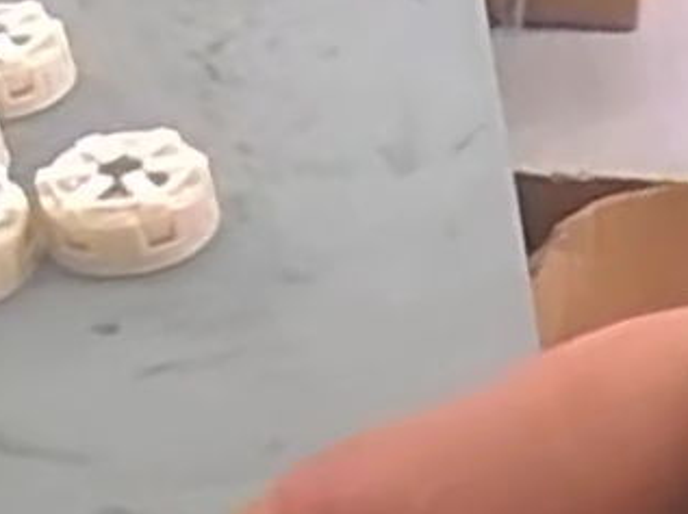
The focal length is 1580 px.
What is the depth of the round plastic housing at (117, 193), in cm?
56.4
